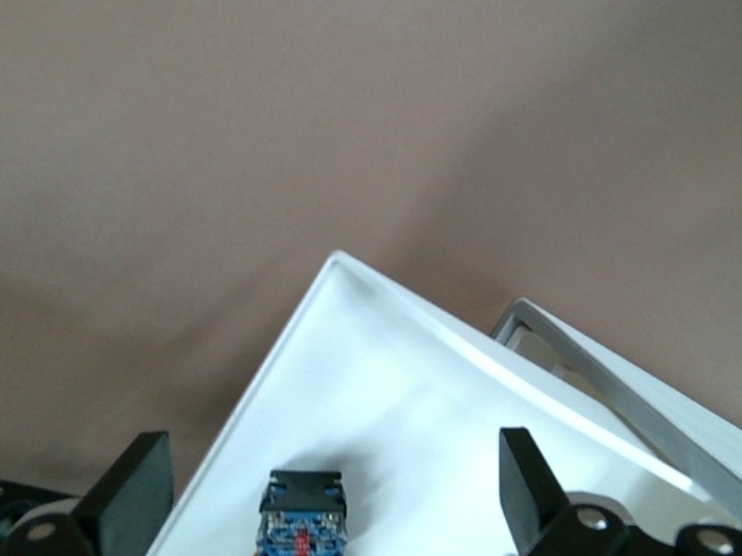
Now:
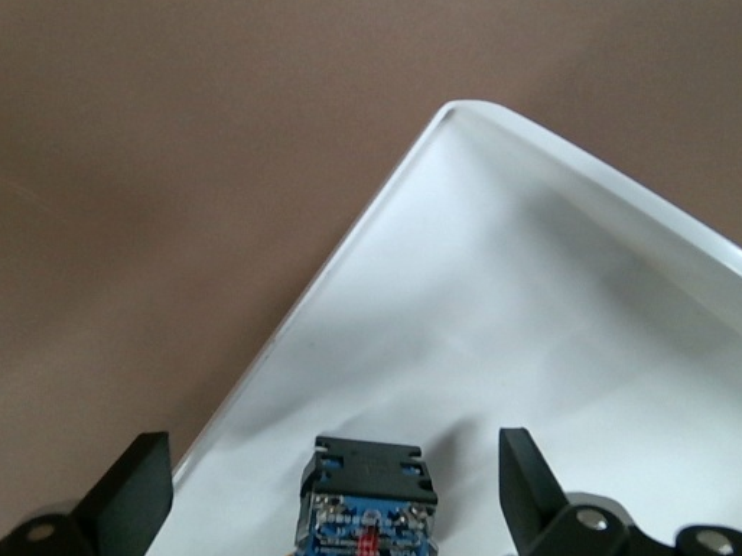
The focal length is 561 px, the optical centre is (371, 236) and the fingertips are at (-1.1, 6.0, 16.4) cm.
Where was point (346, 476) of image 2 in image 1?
[287, 498]
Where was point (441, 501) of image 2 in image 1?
[352, 510]
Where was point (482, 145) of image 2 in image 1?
[358, 280]
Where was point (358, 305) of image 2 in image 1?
[290, 383]
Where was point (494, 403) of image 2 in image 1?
[385, 443]
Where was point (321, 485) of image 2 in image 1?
[269, 506]
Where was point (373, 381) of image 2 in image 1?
[303, 433]
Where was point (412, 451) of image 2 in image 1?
[335, 476]
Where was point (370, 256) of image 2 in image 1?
[294, 355]
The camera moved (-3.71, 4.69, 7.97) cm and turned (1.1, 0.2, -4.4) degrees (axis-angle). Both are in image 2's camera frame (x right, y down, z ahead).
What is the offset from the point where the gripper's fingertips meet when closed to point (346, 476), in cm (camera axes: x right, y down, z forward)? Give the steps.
Same point in image 1: (287, 498)
Lens distortion: small
With the camera's turn undone = (287, 498) rotated by (-1.1, -0.2, 4.4) degrees = (264, 504)
Shift in x = 264 - 346 = -82 px
Pixels from centre = 264 - 371 = -107 px
Depth = (focal length * move right - pixels from centre * move ahead) / shift = (561 * (-3.71) - (-107) * 7.97) / (-82) = (-2081.31 - (-852.79)) / (-82) = -1228.52 / (-82) = 15.0 cm
Right of the camera = (x - centre x) * depth / focal length = (346 - 371) * 15.0 / 561 = -0.7 cm
Down from the camera = (y - centre y) * depth / focal length = (476 - 236) * 15.0 / 561 = 6.4 cm
From the fingertips = (right, down, depth) - fingertips = (-0.7, 6.4, 15.0) - (-1.1, 6.0, 16.4) = (0.4, 0.4, -1.4) cm
Would closing now pinch that exact spot? yes
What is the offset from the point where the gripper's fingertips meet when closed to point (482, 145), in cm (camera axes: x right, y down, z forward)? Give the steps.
Same point in image 1: (358, 280)
Lens distortion: small
With the camera's turn undone = (358, 280) rotated by (-1.1, -0.2, 4.4) degrees = (352, 290)
Shift in y = 290 - 145 = 145 px
Pixels from centre = 290 - 236 = 54 px
Depth = (focal length * move down - pixels from centre * move ahead) / shift = (561 * 4.69 - 54 * 7.97) / 145 = (2631.09 - 430.38) / 145 = 2200.71 / 145 = 15.2 cm
Right of the camera = (x - centre x) * depth / focal length = (482 - 371) * 15.2 / 561 = 3.0 cm
Down from the camera = (y - centre y) * depth / focal length = (145 - 236) * 15.2 / 561 = -2.5 cm
From the fingertips = (right, down, depth) - fingertips = (3.0, -2.5, 15.2) - (-1.1, 6.0, 16.4) = (4.1, -8.5, -1.2) cm
Would closing now pinch that exact spot? no
